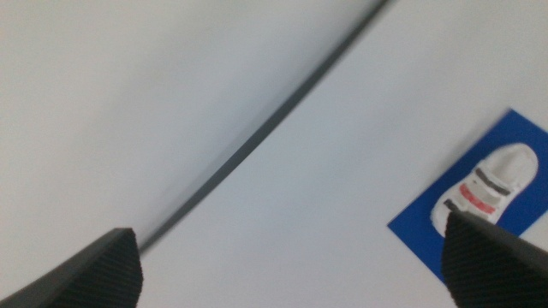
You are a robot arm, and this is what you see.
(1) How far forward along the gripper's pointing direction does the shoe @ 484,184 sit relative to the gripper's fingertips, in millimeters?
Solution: 277
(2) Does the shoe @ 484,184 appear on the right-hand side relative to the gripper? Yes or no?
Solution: yes
